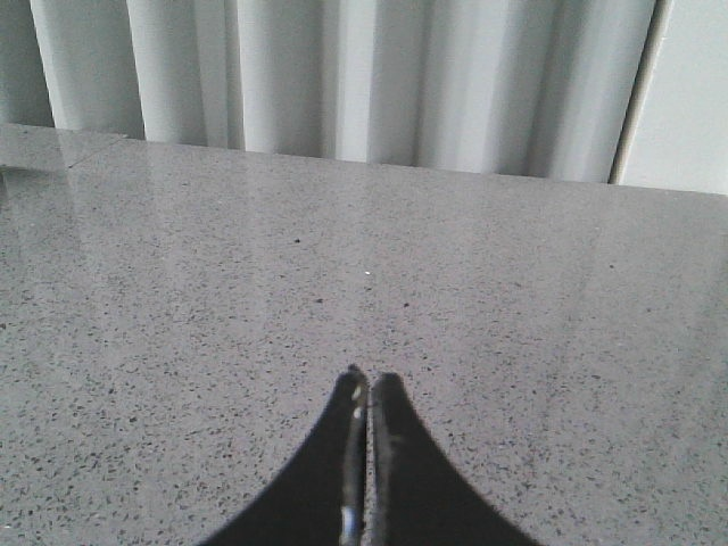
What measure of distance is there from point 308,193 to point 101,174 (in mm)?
211

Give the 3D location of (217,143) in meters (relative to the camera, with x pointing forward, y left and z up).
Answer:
(0.683, 0.184, 0.143)

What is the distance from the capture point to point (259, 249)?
44.3 centimetres

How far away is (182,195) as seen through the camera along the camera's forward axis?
0.53 metres

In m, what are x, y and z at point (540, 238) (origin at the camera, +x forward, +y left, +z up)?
(0.487, -0.151, 0.020)

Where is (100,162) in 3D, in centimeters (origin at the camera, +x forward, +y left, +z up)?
(59.8, 28.5, 10.5)

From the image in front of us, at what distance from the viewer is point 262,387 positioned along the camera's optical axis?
0.30 metres

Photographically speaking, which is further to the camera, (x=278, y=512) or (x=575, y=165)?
(x=575, y=165)

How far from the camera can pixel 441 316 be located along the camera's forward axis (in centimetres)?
37.3

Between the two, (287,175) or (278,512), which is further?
(287,175)

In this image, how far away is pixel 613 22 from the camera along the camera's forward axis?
542 mm

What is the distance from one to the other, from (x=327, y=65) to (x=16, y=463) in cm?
48.8

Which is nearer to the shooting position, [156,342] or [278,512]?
[278,512]

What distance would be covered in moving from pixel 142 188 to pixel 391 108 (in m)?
0.28

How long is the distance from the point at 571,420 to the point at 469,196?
310mm

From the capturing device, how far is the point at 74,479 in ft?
0.81

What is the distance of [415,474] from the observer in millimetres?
77

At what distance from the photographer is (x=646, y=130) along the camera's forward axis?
1.901ft

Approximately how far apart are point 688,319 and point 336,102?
0.41 metres

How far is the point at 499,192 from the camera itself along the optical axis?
579 mm

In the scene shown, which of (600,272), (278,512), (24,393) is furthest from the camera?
(600,272)

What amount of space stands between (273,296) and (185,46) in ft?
1.31

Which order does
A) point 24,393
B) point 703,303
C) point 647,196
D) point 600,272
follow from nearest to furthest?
point 24,393
point 703,303
point 600,272
point 647,196
